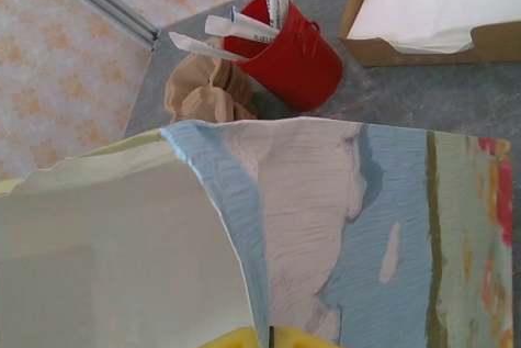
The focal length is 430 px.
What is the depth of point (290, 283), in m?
0.110
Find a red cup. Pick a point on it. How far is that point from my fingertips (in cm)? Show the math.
Where the fingertips would meet: pixel (272, 347), depth: about 9.3 cm
Red cup: pixel (299, 68), depth: about 48.0 cm
Forward = object depth - fingertip depth = 48.0 - 9.3 = 38.7 cm
Right of the fingertips: about 3.2 cm
Down from the fingertips: about -16.7 cm
Straight-line distance = sqrt(forward^2 + right^2 + down^2) = sqrt(38.7^2 + 3.2^2 + (-16.7)^2) = 42.3 cm
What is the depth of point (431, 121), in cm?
42.9
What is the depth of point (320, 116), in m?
0.526
